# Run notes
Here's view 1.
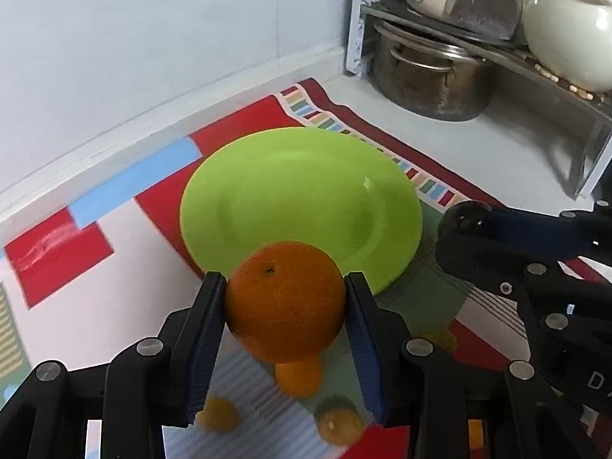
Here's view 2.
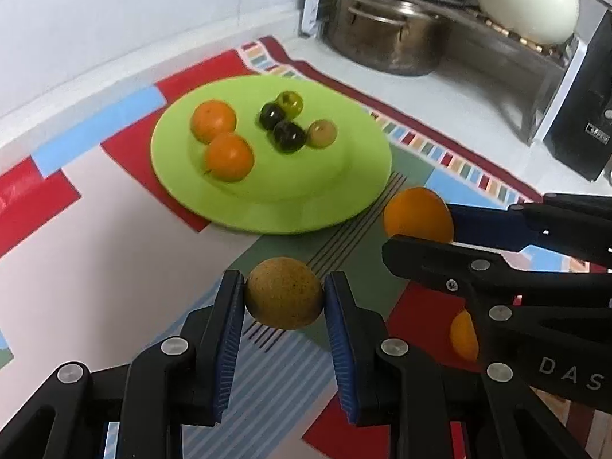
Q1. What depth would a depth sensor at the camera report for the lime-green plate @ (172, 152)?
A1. ~29.7 centimeters

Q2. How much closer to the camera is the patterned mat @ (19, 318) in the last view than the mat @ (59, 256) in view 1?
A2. 9.8 centimeters

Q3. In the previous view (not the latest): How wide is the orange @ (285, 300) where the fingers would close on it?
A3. ~3.6 centimeters

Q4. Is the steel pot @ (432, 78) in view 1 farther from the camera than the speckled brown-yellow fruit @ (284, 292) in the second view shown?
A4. yes

